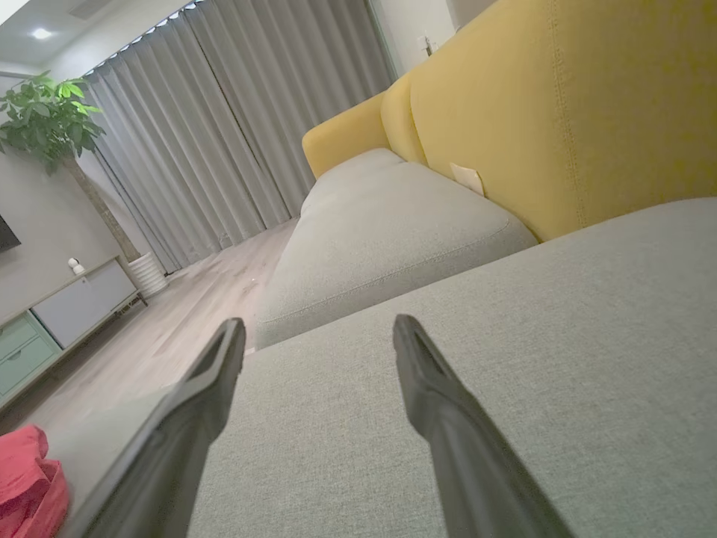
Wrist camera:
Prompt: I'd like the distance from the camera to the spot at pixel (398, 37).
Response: 9.0ft.

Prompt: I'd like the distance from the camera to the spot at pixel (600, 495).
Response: 0.6ft.

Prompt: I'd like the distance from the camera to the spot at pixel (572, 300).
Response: 1.1ft.

